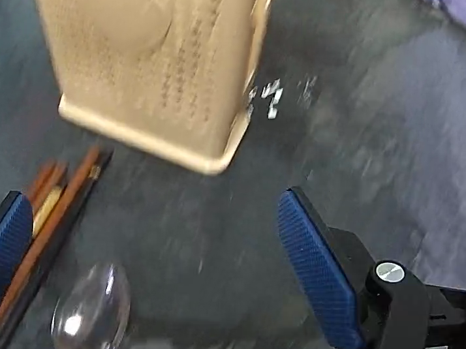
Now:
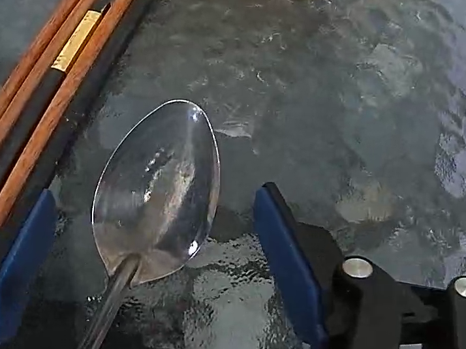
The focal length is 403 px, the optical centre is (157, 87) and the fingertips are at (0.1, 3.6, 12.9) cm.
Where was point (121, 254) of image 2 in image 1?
out of view
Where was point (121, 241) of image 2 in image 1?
[68, 342]
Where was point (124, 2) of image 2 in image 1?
[76, 185]
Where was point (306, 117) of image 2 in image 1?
[220, 263]
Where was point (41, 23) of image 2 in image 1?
[20, 180]
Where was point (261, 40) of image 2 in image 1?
[180, 211]
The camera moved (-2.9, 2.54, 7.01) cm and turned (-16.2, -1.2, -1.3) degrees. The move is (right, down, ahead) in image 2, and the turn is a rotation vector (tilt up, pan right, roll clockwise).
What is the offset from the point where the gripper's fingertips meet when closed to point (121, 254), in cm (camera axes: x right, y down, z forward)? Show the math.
Match in image 1: out of view, so can't triangulate
Depth: about 11.1 cm
Right of the camera: about -1.0 cm
Down from the camera: about 4.9 cm
From the fingertips = (right, down, depth) - fingertips = (-1.0, 4.9, 11.1) - (0.1, 3.6, 12.9) = (-1.1, 1.3, -1.8) cm
If I closed now, would that point be between the fingertips? yes
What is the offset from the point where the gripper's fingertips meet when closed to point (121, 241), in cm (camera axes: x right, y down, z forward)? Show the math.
Match in image 1: (68, 342)
Lens distortion: too large to triangulate
Depth: about 11.1 cm
Right of the camera: about -1.0 cm
Down from the camera: about 4.5 cm
From the fingertips = (right, down, depth) - fingertips = (-1.0, 4.5, 11.1) - (0.1, 3.6, 12.9) = (-1.1, 0.9, -1.8) cm
If I closed now, would that point be between the fingertips? yes
